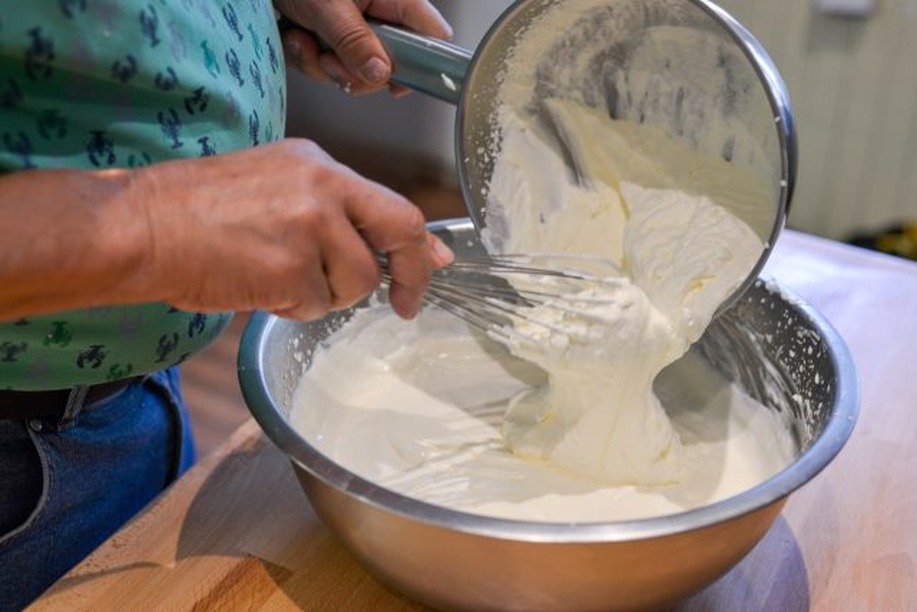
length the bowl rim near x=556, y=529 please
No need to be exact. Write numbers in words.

Two hundred sixty-three millimetres.

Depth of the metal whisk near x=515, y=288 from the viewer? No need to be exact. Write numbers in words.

Eight hundred eighty millimetres.

